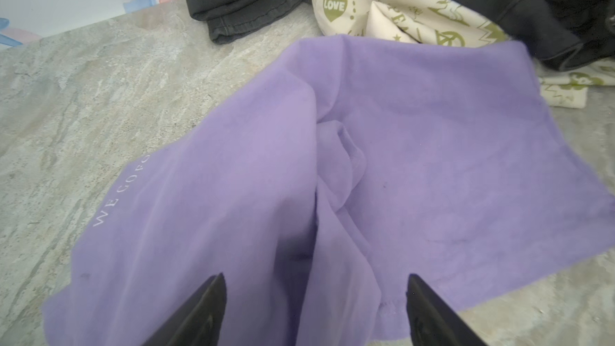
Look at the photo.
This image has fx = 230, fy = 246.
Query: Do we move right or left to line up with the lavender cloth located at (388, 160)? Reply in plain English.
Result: The lavender cloth located at (388, 160) lies to the gripper's right.
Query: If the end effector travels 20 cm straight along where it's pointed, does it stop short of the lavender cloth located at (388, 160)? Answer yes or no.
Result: No.
